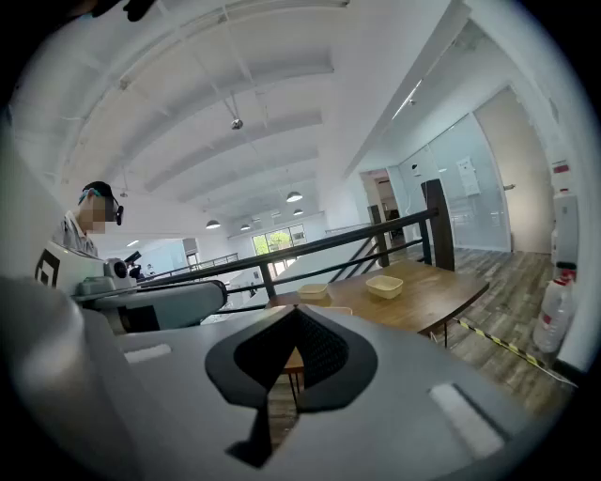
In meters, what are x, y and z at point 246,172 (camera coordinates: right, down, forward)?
(-1.648, -1.958, 4.012)

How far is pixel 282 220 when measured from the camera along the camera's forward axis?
5567mm

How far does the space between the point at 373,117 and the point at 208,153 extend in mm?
3545

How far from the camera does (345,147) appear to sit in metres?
2.323

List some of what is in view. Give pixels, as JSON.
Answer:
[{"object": "plastic jug", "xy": [553, 316]}]

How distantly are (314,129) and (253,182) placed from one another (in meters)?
2.630

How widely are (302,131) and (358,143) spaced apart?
187.3 cm

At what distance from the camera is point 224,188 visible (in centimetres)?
433.6

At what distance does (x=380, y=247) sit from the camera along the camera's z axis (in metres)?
2.286

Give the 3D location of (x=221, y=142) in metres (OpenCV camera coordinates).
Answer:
(-1.836, -2.181, 2.707)

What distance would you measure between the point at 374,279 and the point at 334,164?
322.4 cm

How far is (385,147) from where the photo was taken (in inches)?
120.53

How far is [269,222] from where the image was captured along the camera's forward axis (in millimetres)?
5584

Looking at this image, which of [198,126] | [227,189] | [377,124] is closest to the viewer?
[377,124]

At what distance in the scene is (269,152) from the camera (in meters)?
3.490

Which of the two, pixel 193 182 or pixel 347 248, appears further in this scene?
pixel 193 182

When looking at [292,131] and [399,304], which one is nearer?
[399,304]

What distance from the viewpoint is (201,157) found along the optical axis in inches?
112.59
